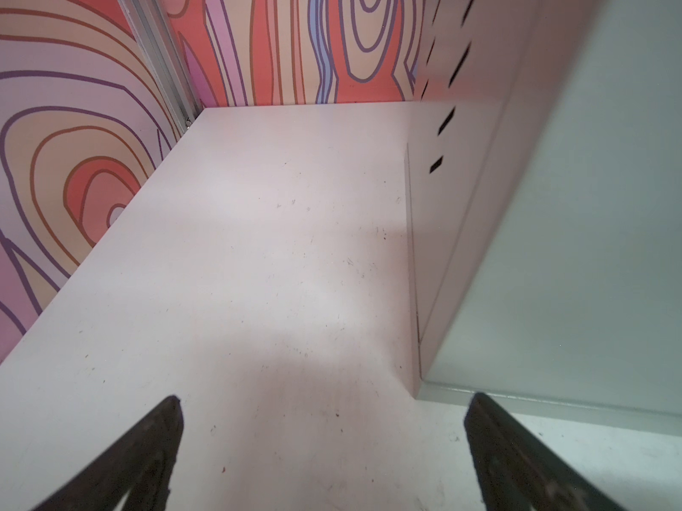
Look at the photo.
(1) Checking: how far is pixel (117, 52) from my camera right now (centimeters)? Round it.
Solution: 32 centimeters.
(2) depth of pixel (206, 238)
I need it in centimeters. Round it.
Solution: 24 centimeters.
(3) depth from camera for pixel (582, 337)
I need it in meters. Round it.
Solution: 0.10 meters.
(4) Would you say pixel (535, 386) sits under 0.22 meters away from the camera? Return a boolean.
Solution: True
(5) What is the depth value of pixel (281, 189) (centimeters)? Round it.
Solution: 28 centimeters.
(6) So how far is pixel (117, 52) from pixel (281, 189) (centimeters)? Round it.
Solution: 27 centimeters.
